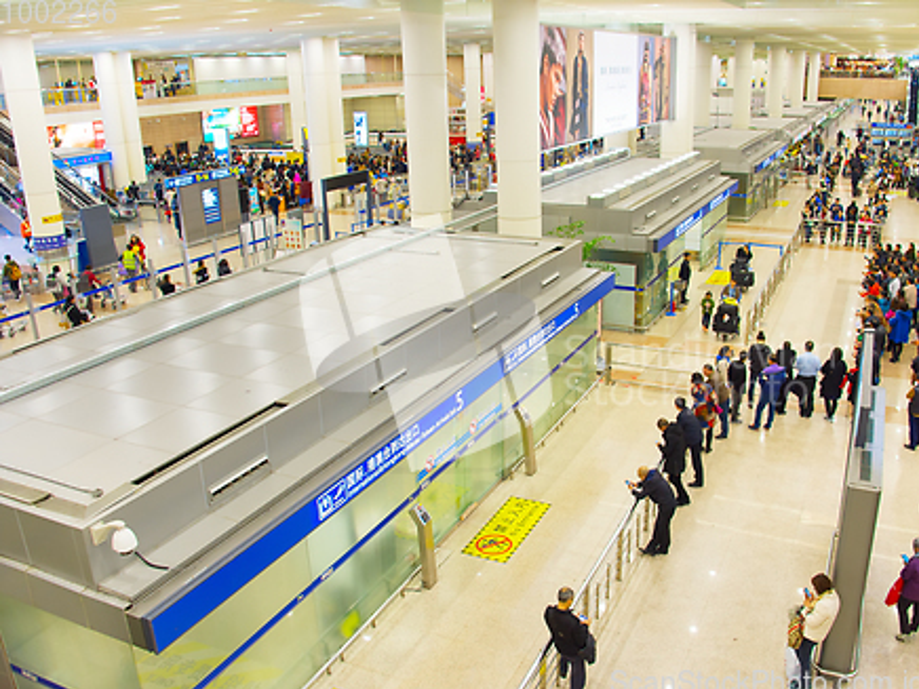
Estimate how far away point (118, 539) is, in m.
4.672
